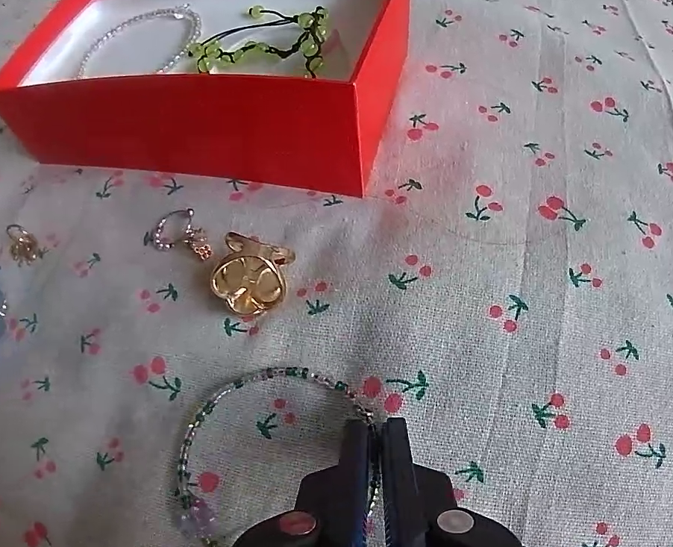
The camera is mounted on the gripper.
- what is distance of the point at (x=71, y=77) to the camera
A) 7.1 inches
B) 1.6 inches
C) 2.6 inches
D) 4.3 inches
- A
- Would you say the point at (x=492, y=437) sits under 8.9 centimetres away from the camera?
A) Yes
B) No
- B
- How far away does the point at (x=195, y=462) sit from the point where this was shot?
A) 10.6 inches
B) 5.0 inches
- B
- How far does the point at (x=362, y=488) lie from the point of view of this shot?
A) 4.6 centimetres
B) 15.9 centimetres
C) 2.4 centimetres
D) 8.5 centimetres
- D
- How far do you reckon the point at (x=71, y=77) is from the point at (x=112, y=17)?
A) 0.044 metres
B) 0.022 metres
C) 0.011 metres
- A
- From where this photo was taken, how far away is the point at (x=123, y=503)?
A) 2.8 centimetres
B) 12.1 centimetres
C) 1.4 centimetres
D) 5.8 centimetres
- B
